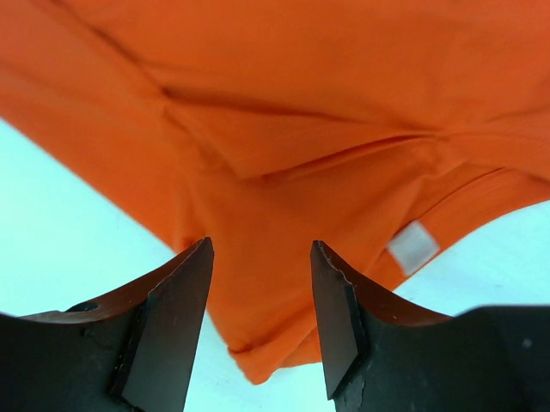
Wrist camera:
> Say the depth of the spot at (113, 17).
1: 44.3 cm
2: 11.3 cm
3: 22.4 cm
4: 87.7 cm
3
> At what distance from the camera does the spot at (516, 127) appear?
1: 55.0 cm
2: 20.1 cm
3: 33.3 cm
2
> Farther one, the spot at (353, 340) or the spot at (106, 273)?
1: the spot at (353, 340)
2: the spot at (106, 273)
2
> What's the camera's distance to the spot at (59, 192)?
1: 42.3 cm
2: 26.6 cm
2
